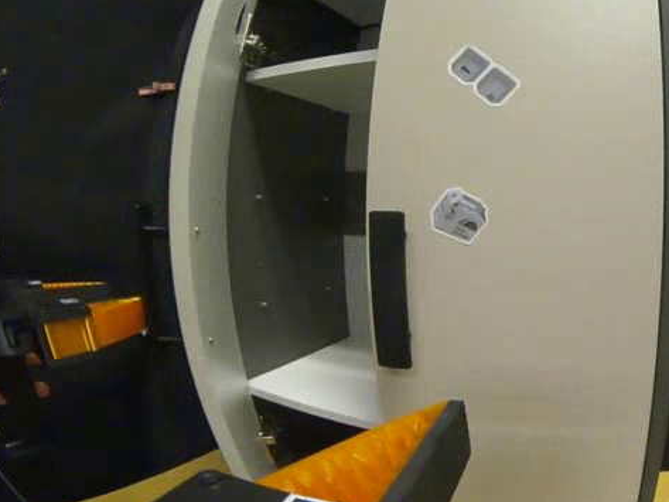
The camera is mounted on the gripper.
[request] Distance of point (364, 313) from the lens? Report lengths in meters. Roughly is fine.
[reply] I'd say 0.81 meters.
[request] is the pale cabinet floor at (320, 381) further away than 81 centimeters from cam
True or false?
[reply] False
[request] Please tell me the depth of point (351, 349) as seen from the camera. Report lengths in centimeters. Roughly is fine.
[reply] 76 centimeters or so.
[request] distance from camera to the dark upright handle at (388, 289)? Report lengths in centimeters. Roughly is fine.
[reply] About 36 centimeters.
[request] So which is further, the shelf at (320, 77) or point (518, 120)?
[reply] The shelf at (320, 77), by depth.
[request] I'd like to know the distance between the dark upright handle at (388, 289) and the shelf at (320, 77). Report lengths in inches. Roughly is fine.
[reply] approx 13 inches
